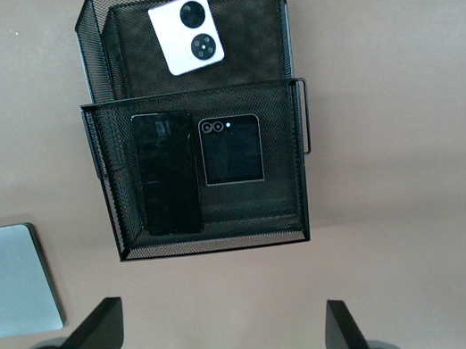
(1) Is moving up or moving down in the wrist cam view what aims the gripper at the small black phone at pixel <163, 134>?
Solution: Up
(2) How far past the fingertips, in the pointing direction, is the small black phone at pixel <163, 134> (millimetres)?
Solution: 263 millimetres
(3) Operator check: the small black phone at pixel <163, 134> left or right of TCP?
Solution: Left
